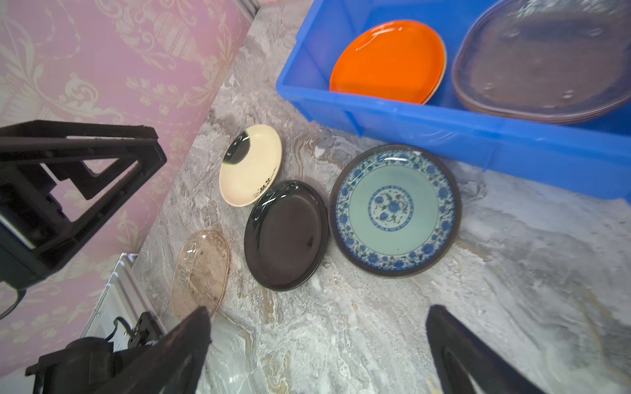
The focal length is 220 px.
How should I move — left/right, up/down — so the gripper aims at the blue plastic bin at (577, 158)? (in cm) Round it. 18 to the right and 4 up
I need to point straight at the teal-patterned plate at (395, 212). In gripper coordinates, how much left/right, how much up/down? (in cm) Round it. 10 to the right and 5 down
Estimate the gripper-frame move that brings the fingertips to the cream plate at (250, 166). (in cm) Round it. 13 to the left, 6 down and 34 forward
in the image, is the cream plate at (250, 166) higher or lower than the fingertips higher
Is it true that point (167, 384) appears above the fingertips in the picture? no
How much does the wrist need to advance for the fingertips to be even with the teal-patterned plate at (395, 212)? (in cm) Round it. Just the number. 17
